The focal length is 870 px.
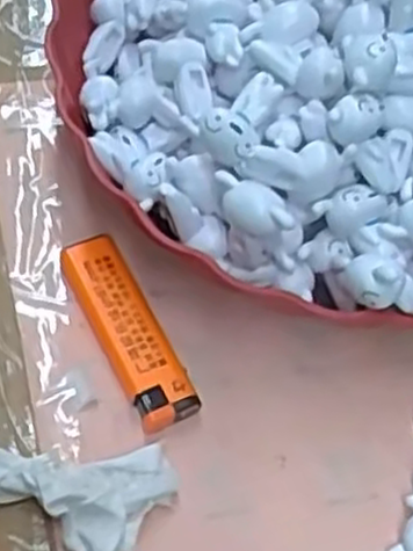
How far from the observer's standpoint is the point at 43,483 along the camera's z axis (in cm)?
28.6

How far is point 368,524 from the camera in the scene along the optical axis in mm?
315

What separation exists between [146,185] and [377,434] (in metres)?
0.129

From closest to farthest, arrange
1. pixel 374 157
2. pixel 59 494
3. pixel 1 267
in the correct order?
pixel 59 494 → pixel 374 157 → pixel 1 267

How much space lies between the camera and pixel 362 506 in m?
0.319

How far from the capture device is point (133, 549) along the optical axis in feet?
0.963

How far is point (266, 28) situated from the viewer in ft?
1.110

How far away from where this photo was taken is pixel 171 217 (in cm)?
32.6

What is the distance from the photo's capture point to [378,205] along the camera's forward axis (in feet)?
1.052

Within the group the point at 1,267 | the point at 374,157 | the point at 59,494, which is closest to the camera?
the point at 59,494

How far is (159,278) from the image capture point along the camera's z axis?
0.352 m

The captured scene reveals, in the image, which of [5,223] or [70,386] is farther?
[5,223]

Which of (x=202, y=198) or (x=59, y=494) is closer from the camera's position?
(x=59, y=494)

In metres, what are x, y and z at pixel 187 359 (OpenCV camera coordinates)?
(-0.008, 0.033, 0.337)

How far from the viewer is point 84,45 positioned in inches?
14.68

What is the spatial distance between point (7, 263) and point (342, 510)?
0.532ft

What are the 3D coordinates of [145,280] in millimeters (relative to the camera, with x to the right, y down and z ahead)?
(-25, 2, 352)

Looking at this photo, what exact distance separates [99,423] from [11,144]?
133 mm

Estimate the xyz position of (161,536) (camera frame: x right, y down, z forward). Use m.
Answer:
(-0.016, 0.092, 0.300)

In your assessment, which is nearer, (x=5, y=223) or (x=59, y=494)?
(x=59, y=494)

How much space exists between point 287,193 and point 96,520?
0.134 meters

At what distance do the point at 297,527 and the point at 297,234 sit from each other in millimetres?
106
